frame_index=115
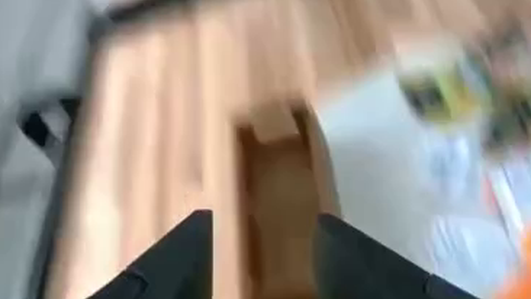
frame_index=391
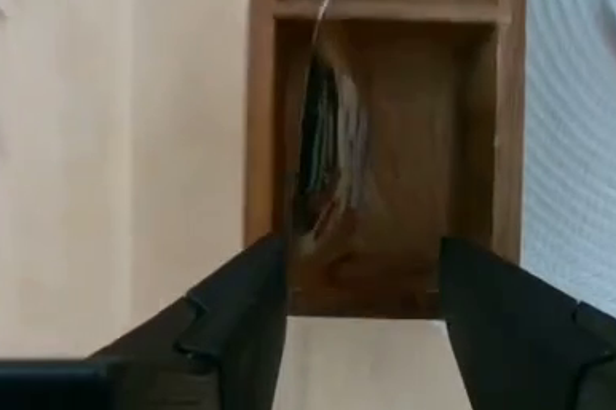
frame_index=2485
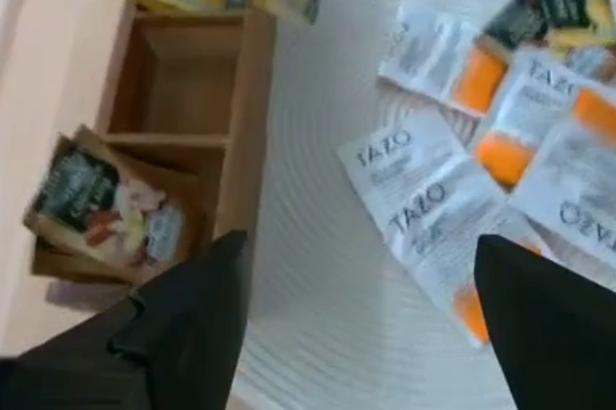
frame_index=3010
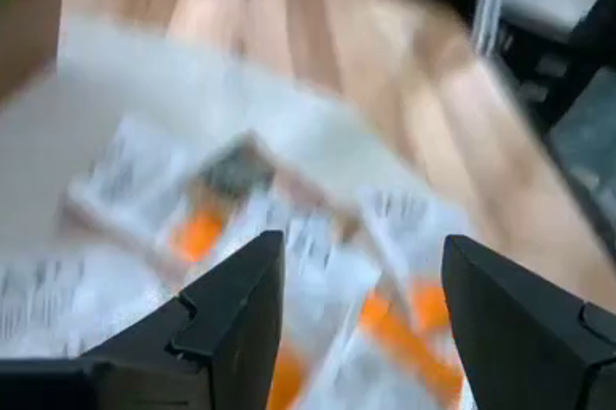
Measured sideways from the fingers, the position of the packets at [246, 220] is 1.9 inches to the left.
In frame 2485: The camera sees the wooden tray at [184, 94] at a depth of 12.1 inches.
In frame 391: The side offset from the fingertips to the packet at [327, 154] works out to 0.4 inches to the left.
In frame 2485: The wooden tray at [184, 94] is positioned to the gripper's left.
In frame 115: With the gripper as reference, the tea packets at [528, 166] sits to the right.
